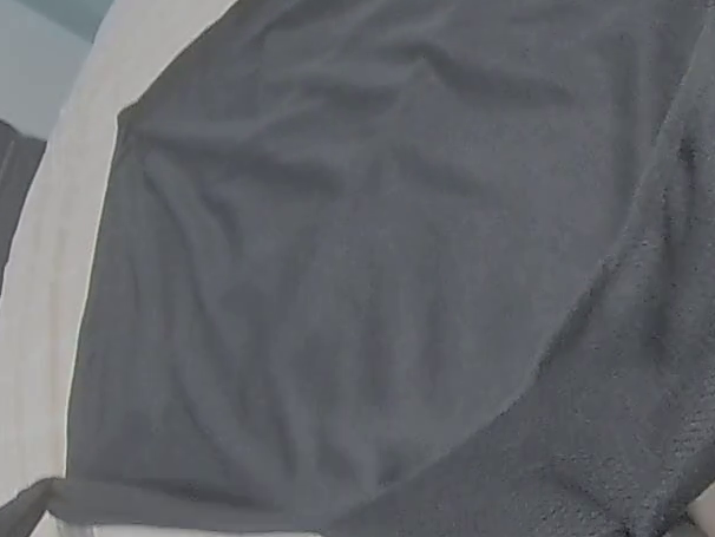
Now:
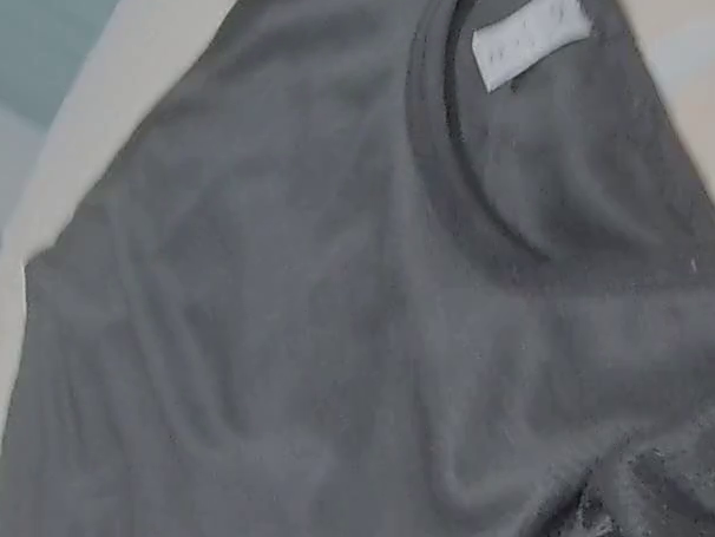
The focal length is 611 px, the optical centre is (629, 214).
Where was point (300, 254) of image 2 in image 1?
[537, 35]
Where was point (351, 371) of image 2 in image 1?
[609, 101]
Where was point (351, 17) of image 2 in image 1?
out of view
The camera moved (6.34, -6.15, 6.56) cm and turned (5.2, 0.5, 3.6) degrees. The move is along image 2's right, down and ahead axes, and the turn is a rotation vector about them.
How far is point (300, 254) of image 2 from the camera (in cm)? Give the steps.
In image 1: (537, 35)
Lens distortion: too large to triangulate
Estimated depth ≈ 18.4 cm
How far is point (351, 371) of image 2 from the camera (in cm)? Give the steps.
In image 1: (609, 101)
Lens distortion: too large to triangulate
Estimated depth ≈ 15.1 cm
